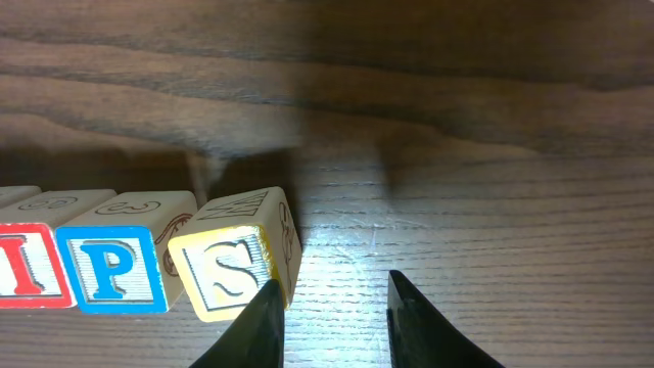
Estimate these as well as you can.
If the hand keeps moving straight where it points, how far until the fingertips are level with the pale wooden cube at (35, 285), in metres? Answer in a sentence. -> Ignoring sideways offset, the pale wooden cube at (35, 285) is ahead of the fingertips along the tool axis by 0.007 m.
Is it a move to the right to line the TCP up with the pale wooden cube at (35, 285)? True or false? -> False.
